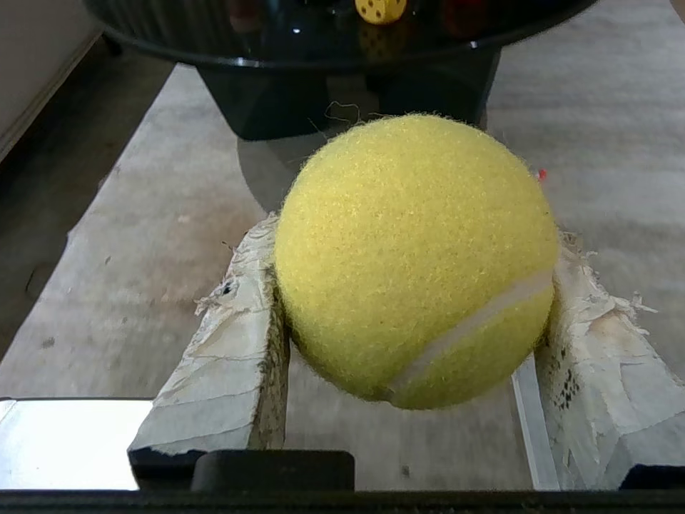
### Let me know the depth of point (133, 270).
approx. 958 mm

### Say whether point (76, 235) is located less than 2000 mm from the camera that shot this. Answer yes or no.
yes

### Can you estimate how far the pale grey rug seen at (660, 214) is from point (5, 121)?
approx. 1371 mm

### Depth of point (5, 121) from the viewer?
approx. 990 mm

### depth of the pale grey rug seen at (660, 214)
approx. 900 mm

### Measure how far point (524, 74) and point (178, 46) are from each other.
approx. 970 mm

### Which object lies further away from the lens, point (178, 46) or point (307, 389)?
point (307, 389)

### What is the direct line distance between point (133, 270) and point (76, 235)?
approx. 188 mm

